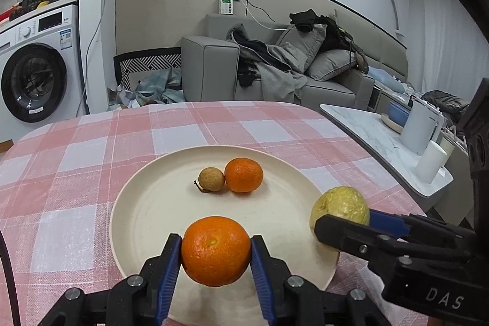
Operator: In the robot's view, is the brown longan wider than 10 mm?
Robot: Yes
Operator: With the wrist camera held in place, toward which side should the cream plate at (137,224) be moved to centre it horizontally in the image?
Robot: Right
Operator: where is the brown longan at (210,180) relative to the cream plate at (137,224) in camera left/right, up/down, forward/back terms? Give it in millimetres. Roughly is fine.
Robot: Right 64 mm, up 39 mm, forward 30 mm
